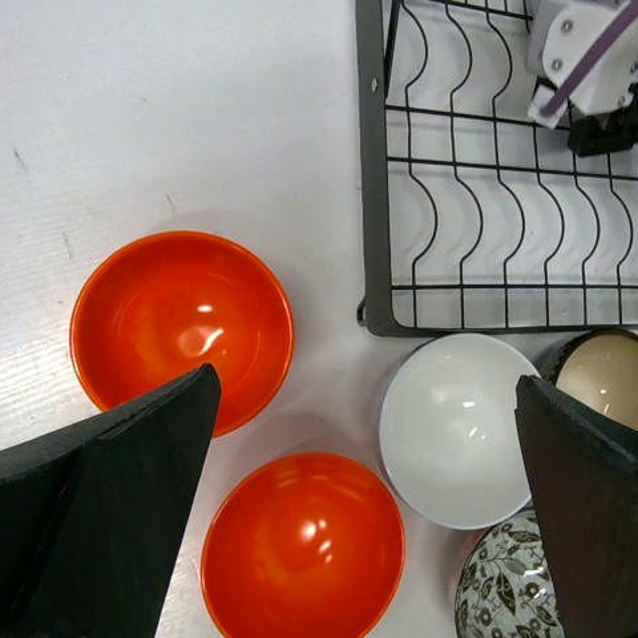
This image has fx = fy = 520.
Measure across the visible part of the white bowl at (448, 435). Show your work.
True span ≈ 11.5 cm
Opposite edges: (451, 527), (461, 335)
Apparent span = √((461 − 451)² + (527 − 335)²) = 192 px
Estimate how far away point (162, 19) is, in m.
0.34
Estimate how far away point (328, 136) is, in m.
0.37
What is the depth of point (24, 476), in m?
0.07
